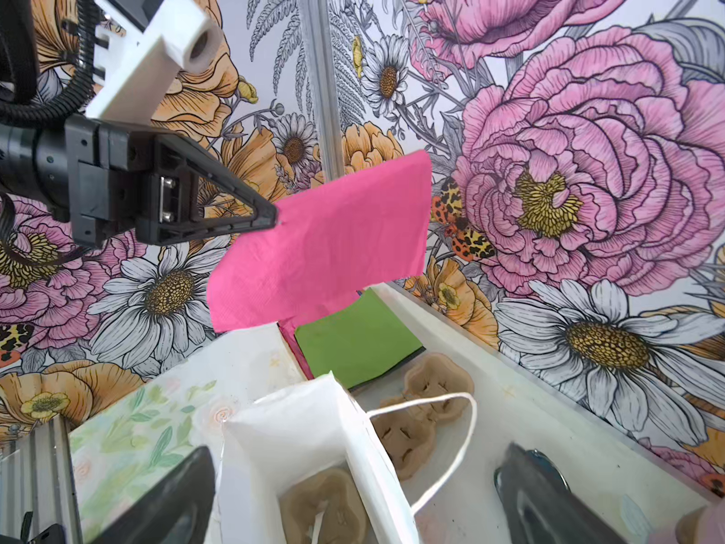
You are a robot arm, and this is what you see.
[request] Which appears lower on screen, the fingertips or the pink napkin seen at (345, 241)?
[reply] the fingertips
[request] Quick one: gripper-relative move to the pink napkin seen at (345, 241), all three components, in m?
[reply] left: 0.006 m; up: 0.010 m; forward: 0.169 m
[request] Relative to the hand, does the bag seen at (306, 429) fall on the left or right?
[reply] left
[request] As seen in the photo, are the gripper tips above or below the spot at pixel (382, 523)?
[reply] above
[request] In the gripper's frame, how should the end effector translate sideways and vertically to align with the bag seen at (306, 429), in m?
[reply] left: 0.057 m; down: 0.215 m
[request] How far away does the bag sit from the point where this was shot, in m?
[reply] about 0.362 m
